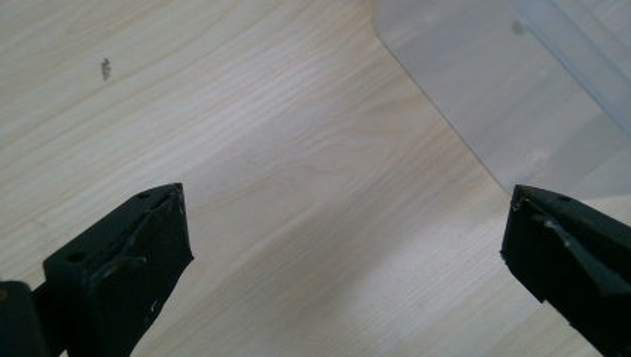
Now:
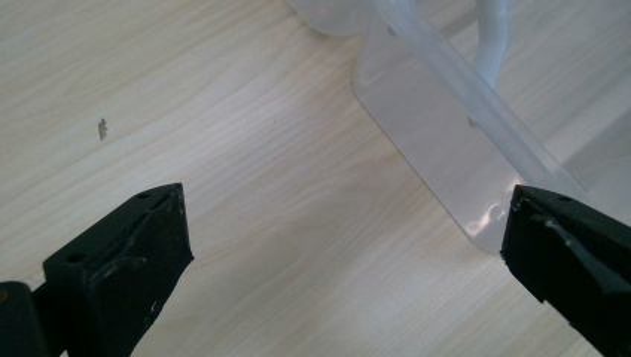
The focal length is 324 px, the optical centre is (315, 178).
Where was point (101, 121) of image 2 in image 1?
[105, 61]
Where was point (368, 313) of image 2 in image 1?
[388, 263]
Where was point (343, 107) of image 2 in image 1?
[362, 46]
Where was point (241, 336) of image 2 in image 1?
[251, 285]
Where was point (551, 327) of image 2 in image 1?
hidden
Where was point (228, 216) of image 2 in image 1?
[238, 159]
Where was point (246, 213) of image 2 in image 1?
[257, 156]
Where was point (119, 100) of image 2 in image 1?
[124, 39]
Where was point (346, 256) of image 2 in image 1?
[364, 203]
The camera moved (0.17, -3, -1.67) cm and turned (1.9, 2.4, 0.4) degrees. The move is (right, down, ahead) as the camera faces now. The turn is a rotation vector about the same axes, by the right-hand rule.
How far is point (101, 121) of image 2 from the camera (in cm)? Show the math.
Match in image 1: (105, 61)
Lens distortion: small
With the camera's turn undone = (105, 61) rotated by (-1.9, -2.4, -0.4) degrees = (87, 71)
Disparity in y = 71 - 121 = -50 px
Pixels from centre = 71 - 178 = -107 px
Depth = (focal length * move down - pixels from centre * move ahead) / disparity = (324 * (-3) - (-107) * (-1.67)) / (-50) = (-972 - 178.69) / (-50) = -1150.69 / (-50) = 23.0 cm
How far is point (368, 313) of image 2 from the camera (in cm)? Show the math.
Match in image 1: (388, 263)
Lens distortion: small
With the camera's turn undone = (388, 263) rotated by (-1.9, -2.4, -0.4) degrees = (375, 273)
Disparity in y = 273 - 313 = -40 px
Pixels from centre = 273 - 178 = 95 px
Depth = (focal length * move down - pixels from centre * move ahead) / disparity = (324 * (-3) - 95 * (-1.67)) / (-40) = (-972 - (-158.65)) / (-40) = -813.35 / (-40) = 20.3 cm
